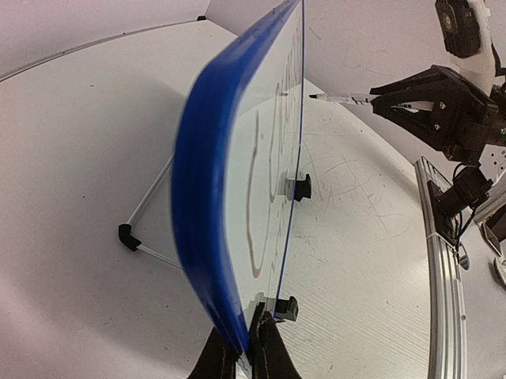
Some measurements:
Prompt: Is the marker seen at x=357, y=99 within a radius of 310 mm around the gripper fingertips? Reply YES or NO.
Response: YES

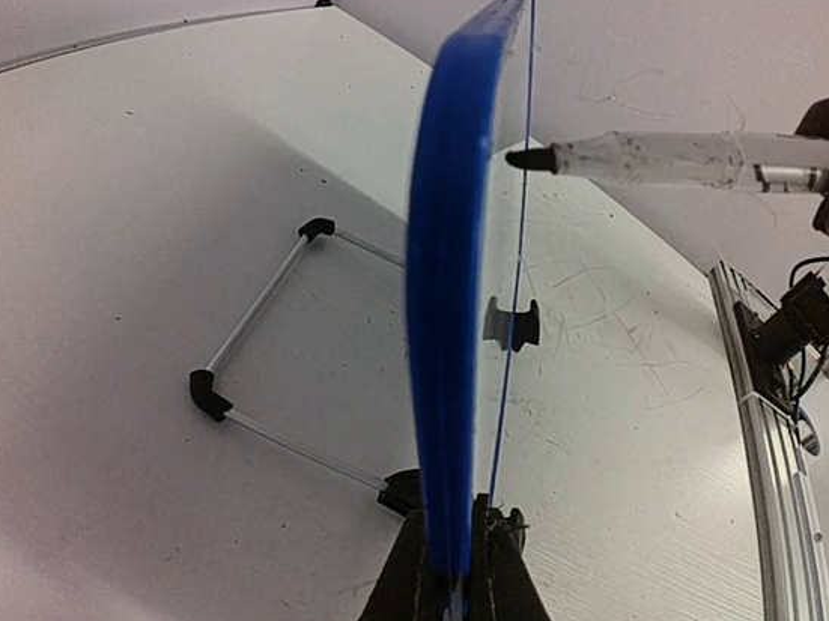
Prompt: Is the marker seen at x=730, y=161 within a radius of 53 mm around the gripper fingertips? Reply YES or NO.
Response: NO

